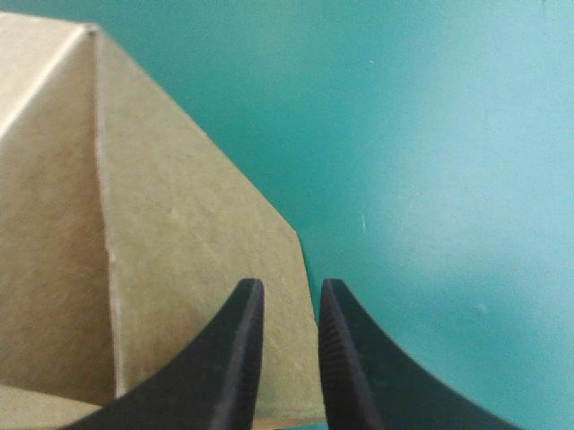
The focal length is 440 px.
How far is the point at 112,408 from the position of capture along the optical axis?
6.3cm

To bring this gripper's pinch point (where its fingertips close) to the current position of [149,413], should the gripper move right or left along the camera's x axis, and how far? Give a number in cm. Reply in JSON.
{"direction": "left", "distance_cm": 2.0}

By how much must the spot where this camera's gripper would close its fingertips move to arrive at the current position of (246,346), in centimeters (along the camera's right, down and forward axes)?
(-0.9, -0.2, -3.5)

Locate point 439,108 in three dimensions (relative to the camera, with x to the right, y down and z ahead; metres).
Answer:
(0.086, -0.048, 0.249)

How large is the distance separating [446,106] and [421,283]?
99 millimetres

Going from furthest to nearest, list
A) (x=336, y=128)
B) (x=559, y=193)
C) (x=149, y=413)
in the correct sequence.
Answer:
(x=336, y=128)
(x=559, y=193)
(x=149, y=413)

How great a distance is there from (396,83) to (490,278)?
120mm

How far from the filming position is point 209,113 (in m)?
0.313

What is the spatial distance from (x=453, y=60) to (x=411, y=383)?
0.220m

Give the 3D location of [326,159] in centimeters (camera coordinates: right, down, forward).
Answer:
(2.5, -2.2, 27.2)

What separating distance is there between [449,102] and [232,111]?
14.0cm

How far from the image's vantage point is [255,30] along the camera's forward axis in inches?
12.16

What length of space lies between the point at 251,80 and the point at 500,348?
218 mm

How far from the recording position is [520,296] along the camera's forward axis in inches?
8.67

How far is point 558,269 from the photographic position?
21.7 cm

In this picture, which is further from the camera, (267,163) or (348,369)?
(267,163)

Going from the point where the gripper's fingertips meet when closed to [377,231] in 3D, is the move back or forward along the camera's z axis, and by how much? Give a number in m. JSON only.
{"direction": "forward", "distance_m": 0.129}

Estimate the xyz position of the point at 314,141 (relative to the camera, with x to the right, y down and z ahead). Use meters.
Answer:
(0.018, -0.033, 0.277)

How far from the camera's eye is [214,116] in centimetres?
31.1

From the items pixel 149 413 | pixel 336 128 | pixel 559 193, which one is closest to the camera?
pixel 149 413

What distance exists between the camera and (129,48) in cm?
35.5

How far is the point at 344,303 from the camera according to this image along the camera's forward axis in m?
0.102

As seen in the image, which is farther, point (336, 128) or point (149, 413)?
point (336, 128)

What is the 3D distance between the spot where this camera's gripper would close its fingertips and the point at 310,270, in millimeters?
143

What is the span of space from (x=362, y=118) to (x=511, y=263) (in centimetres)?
11.3

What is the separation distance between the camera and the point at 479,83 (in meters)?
0.244

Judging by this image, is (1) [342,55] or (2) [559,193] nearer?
(2) [559,193]
